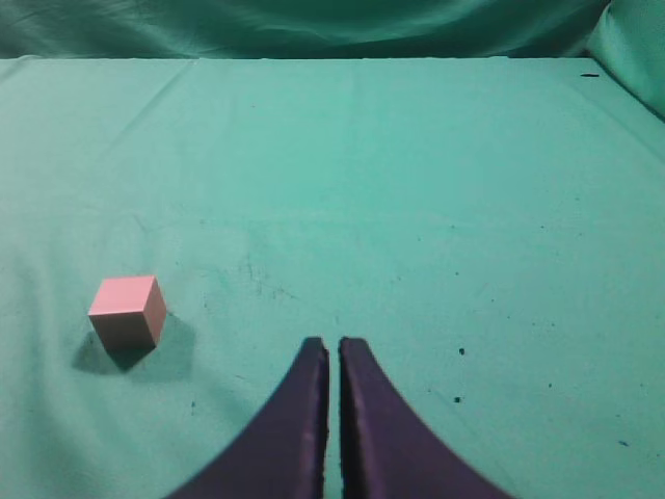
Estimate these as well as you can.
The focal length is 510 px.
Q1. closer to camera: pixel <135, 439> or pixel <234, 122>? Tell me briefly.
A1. The closer one is pixel <135, 439>.

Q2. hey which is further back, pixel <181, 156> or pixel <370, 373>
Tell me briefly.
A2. Pixel <181, 156> is further.

